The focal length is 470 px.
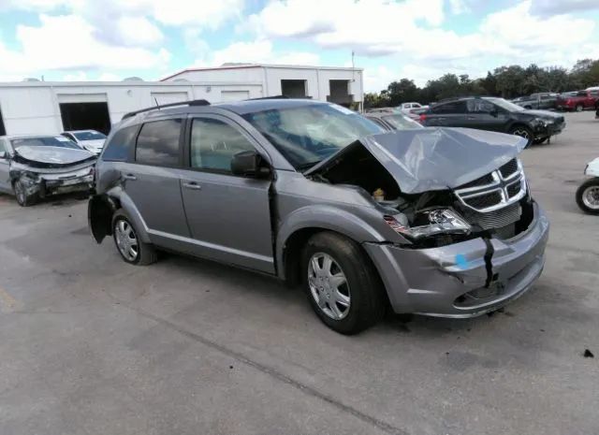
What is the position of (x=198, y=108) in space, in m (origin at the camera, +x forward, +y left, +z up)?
(4.58, 0.98, 1.06)

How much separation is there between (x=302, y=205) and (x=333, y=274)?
1.87 feet

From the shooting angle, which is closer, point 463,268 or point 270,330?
point 463,268

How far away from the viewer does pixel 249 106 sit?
447 centimetres

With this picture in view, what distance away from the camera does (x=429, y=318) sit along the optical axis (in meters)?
3.76

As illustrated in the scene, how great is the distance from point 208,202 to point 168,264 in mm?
1697

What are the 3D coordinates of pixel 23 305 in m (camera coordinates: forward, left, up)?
(4.84, 2.83, -0.90)

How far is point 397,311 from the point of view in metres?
3.26

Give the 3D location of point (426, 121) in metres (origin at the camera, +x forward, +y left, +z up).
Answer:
(16.89, -4.54, 3.45)

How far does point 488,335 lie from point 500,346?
0.16 metres

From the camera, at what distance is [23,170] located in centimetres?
1097

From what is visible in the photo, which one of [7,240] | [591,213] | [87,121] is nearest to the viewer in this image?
[591,213]

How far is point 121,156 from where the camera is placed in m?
5.55

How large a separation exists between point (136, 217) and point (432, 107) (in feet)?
45.0

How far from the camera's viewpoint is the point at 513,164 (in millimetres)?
3758

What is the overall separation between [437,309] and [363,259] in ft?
1.93

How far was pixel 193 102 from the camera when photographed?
4.83 meters

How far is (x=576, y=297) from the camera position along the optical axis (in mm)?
3877

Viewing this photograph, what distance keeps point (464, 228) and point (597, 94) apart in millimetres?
40275

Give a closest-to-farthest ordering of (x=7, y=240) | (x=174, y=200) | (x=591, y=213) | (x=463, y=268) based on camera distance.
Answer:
(x=463, y=268) → (x=174, y=200) → (x=591, y=213) → (x=7, y=240)

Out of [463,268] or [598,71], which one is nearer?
[463,268]

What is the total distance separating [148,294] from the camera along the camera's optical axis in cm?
485
